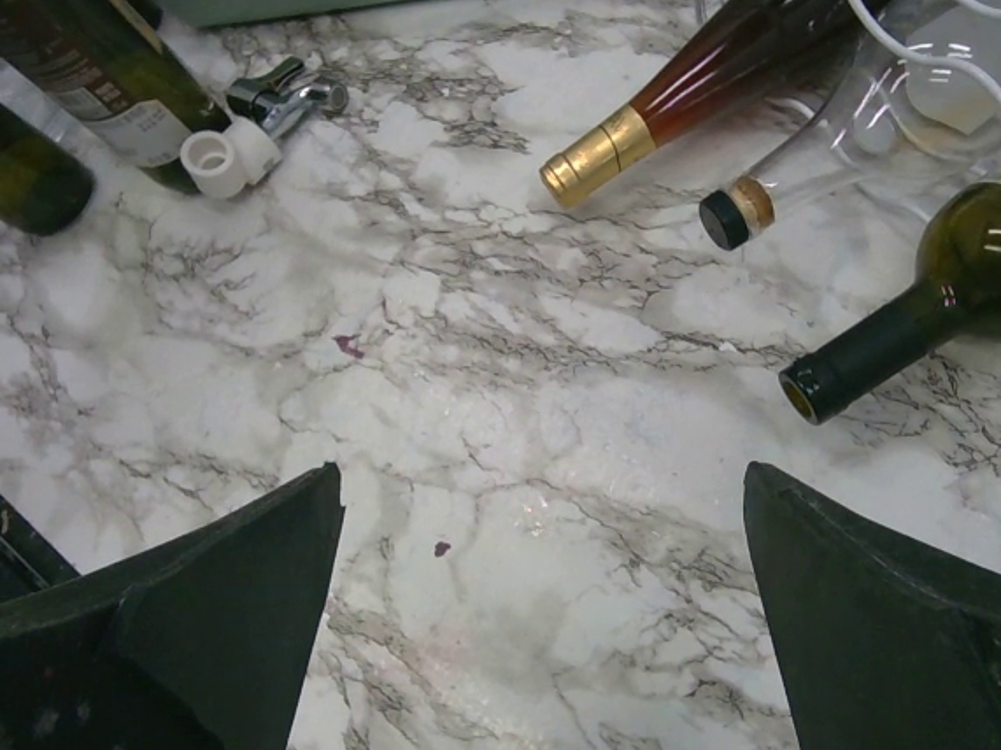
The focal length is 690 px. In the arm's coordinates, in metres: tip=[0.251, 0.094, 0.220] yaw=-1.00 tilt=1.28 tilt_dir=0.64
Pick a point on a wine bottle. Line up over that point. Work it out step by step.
Wine bottle: at (72, 35)
Going straight down, the gripper lands at: (658, 592)
Error right in the image ≈ -0.297 m
Error up in the image ≈ 0.300 m
Image right, in the arm's axes = (cos(yaw), sin(yaw)) = (cos(-1.00), sin(-1.00)) = (0.540, -0.841)
Image up, in the arm's axes = (-sin(yaw), cos(yaw)) = (0.841, 0.540)
Move = error right × image right + error up × image up = -0.297 × (0.540, -0.841) + 0.300 × (0.841, 0.540) = (0.092, 0.412) m
New position = tip + move = (0.251, 0.094) + (0.092, 0.412) = (0.343, 0.506) m
Length of the move = √(0.092² + 0.412²) = 0.422 m
Lined up before the move (within 0.02 m)? 0.422 ≥ 0.02, so no
